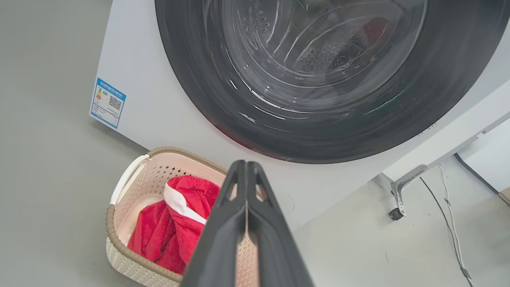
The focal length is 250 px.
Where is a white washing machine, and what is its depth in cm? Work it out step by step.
Position in the image: (317, 53)
Edges: (95, 87), (498, 87)
Size in the image = 498 - 95 = 403 px
True size ≈ 70.0 cm
Distance from the camera = focal length · true size / size in the image = 250 · 70.0 / 403 = 43.4 cm
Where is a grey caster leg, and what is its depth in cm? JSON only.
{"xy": [396, 214], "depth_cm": 105.8}
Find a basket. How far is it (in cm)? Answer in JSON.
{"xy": [167, 163], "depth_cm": 47.9}
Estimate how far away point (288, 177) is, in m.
0.533
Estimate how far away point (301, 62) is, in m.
0.438
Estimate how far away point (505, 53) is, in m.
0.330
